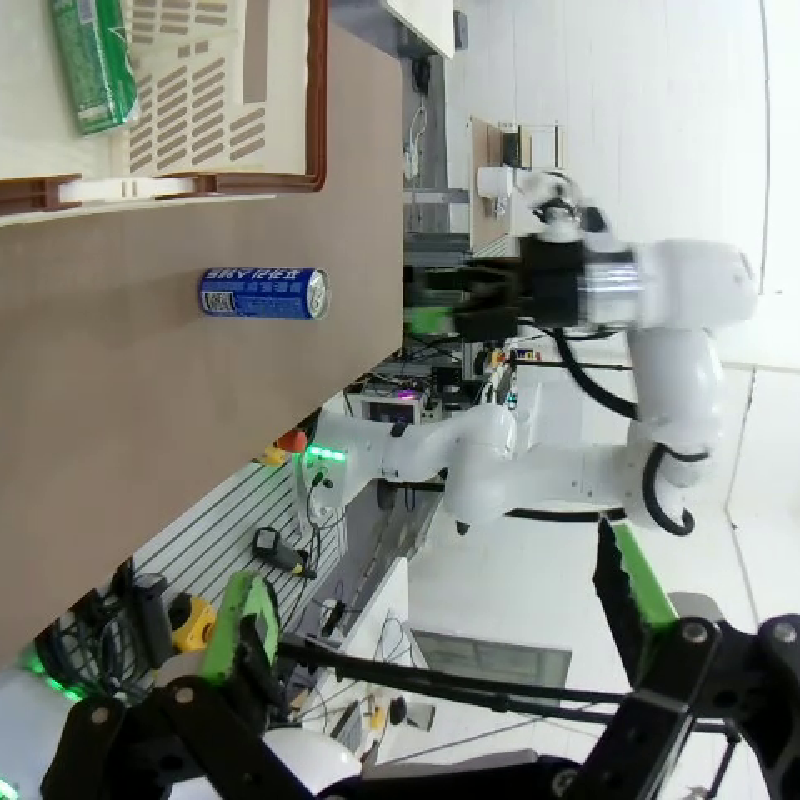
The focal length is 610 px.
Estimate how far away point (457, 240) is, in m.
2.75
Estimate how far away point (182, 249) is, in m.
0.56
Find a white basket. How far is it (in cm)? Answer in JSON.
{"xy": [200, 182], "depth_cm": 27.2}
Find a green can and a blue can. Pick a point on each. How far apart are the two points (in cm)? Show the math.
Green can: pixel (90, 57), depth ≈ 35.2 cm
Blue can: pixel (262, 295), depth ≈ 58.4 cm
Offset across the image ≈ 17.3 cm
Depth offset = 58.4 − 35.2 = 23.2 cm
Total distance = √(offset across the image² + depth offset²) = √(17.3² + 23.2²) = 28.9 cm
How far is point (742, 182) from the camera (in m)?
3.65
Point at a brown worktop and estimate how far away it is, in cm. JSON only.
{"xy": [67, 434], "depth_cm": 44.7}
